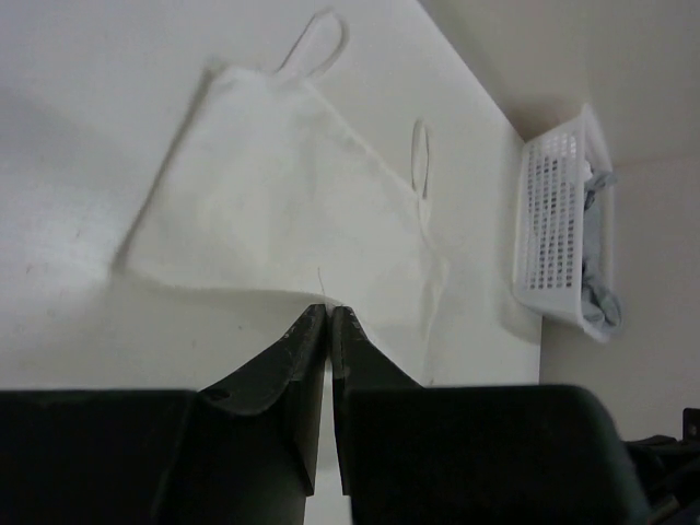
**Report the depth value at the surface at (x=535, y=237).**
26.3 inches

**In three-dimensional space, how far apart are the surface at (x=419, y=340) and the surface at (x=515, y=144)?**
16.7 inches

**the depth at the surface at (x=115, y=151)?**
9.5 inches

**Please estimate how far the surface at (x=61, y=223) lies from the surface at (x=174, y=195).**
2.6 inches

